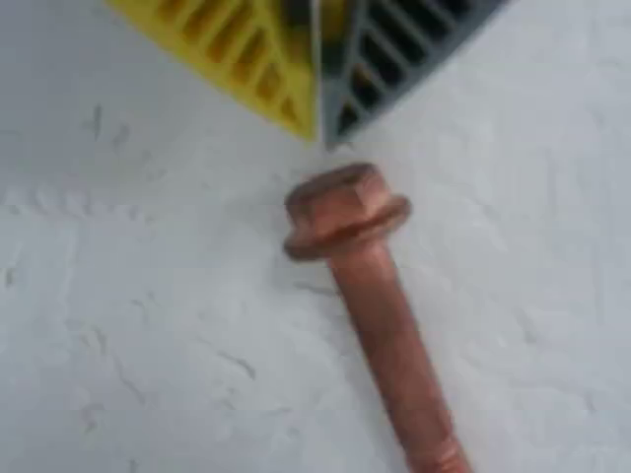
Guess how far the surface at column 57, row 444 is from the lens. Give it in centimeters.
The range from the camera to the surface at column 57, row 444 is 13.8 cm.
